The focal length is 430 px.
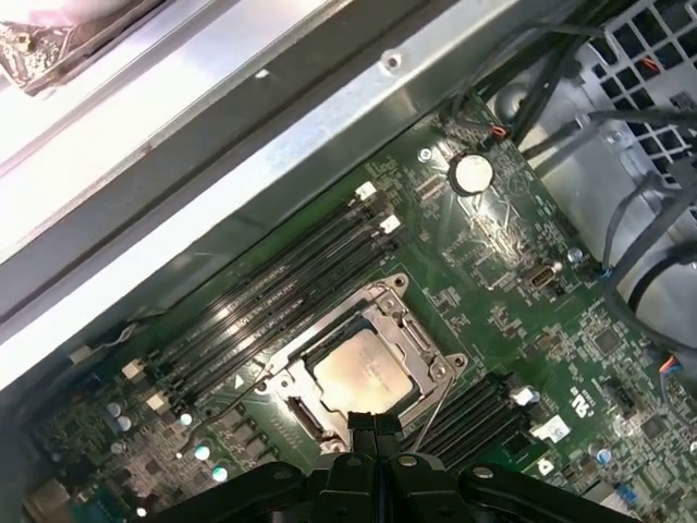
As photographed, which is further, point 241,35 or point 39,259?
point 241,35

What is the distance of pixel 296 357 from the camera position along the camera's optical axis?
23.1 centimetres

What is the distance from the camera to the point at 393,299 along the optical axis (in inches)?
9.14

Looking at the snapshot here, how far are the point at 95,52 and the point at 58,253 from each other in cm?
22.7

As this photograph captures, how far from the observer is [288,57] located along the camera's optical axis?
0.08 metres

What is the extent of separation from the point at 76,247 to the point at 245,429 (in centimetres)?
17.5

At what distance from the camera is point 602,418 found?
0.812ft

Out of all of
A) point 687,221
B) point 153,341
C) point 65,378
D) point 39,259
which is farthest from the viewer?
point 687,221

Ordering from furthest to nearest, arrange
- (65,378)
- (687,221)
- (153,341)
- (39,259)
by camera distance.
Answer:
(687,221)
(153,341)
(65,378)
(39,259)

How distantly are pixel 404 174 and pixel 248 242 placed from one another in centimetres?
9.1

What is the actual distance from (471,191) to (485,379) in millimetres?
105

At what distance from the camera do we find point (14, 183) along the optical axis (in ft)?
0.82

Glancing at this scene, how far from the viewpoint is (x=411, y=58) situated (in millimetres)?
85

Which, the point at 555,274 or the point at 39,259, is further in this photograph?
the point at 555,274

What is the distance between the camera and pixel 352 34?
8.3cm

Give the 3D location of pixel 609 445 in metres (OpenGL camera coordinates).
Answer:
(0.152, -0.104, -0.248)

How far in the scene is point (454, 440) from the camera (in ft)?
0.79

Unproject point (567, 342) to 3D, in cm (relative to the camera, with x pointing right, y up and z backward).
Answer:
(12.6, -4.3, -24.5)

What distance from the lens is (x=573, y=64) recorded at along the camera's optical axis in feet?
0.82

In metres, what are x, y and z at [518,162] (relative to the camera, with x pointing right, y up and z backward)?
(0.095, 0.058, -0.239)

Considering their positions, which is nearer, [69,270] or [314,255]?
[69,270]

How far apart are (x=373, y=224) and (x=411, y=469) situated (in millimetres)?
141

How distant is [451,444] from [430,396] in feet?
0.10
